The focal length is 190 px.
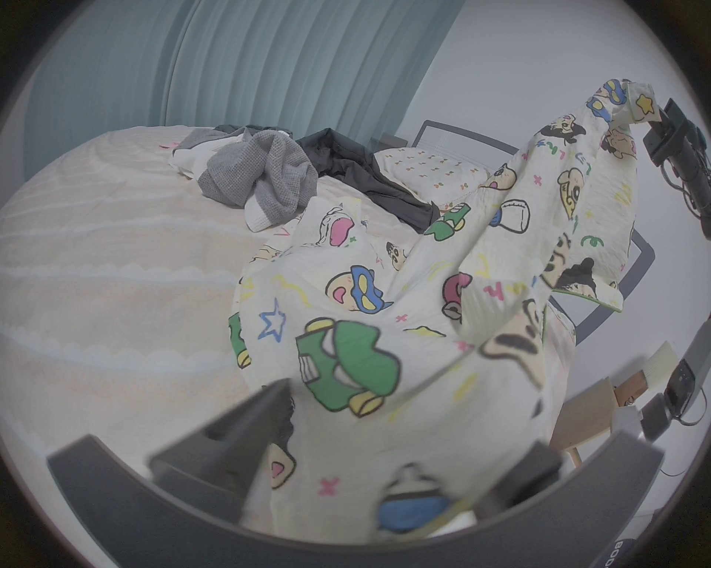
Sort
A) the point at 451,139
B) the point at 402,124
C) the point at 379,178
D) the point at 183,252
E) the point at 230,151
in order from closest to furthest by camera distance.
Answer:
the point at 183,252, the point at 230,151, the point at 379,178, the point at 451,139, the point at 402,124

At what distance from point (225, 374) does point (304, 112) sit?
5.066 ft

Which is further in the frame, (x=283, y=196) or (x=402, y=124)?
(x=402, y=124)

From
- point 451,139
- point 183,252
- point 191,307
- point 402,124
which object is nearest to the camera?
point 191,307

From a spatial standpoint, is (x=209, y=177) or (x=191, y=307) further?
(x=209, y=177)

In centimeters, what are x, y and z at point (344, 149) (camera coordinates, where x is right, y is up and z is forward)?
(-2.5, 34.0, 42.5)

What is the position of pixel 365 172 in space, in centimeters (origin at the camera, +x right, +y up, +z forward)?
(2.8, 28.2, 44.6)

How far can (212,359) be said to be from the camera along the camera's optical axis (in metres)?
0.098

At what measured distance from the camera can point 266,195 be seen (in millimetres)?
207

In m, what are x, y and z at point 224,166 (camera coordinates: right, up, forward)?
(-0.161, 0.145, 0.187)

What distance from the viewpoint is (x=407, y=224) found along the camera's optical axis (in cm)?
42.0

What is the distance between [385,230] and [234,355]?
0.307 meters

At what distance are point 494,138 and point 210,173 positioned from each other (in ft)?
3.893

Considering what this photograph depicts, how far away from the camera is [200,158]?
232 millimetres

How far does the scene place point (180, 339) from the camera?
0.316ft

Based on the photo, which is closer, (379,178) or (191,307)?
(191,307)

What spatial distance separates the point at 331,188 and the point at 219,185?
0.877ft

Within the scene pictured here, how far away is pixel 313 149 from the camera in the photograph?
407mm

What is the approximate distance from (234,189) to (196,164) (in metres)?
0.143

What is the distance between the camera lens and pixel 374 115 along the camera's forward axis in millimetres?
1232

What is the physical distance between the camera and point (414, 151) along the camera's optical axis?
101.9cm

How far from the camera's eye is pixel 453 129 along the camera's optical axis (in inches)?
34.78

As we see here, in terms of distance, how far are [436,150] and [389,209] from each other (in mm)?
960
